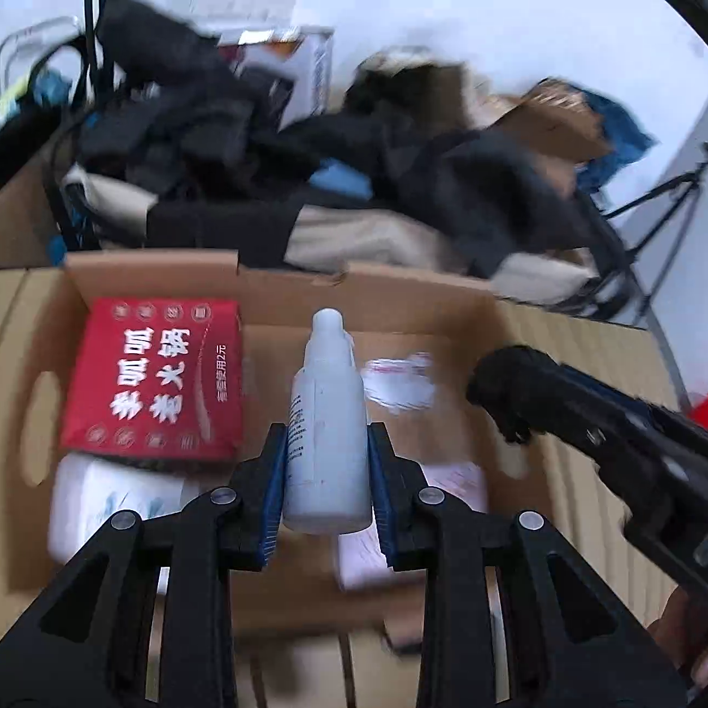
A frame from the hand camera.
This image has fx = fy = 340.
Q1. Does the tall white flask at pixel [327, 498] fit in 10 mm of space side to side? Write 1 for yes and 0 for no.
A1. 0

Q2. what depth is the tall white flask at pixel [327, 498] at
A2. The depth is 8.7 cm.

